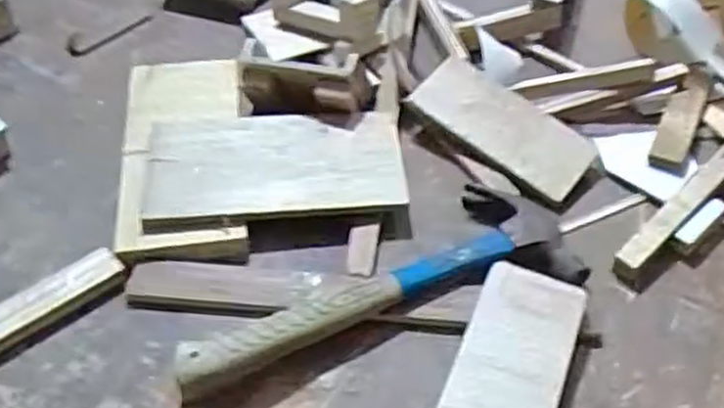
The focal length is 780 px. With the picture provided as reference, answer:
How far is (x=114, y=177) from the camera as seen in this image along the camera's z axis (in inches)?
24.59

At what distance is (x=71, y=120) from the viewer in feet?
2.263

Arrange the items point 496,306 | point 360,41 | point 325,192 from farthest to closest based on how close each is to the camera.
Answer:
point 360,41, point 325,192, point 496,306

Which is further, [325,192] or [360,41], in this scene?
[360,41]

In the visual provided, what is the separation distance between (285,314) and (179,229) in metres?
0.112

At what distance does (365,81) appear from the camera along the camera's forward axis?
2.285 ft

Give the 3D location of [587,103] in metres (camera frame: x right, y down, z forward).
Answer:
(0.200, -0.089, 0.676)

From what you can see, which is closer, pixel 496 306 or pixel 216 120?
pixel 496 306

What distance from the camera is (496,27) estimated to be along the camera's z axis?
0.742 meters

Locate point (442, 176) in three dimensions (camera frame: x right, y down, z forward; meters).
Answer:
(0.067, -0.023, 0.639)

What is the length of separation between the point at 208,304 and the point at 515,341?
209 millimetres

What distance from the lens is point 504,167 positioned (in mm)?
622

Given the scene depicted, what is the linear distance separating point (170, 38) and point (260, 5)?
9.2cm

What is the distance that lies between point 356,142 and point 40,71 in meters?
0.317

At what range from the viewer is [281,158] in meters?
0.616

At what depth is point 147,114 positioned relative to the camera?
25.77 inches

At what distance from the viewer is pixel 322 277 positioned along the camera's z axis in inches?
22.11

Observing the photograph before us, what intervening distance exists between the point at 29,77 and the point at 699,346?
612 millimetres

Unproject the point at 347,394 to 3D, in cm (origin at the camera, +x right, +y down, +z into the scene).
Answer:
(-0.8, 12.2, 51.2)

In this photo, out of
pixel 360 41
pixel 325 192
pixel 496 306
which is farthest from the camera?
pixel 360 41

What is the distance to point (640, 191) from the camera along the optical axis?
2.052 ft

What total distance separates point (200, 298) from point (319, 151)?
149 mm

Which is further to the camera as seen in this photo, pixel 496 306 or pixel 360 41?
pixel 360 41
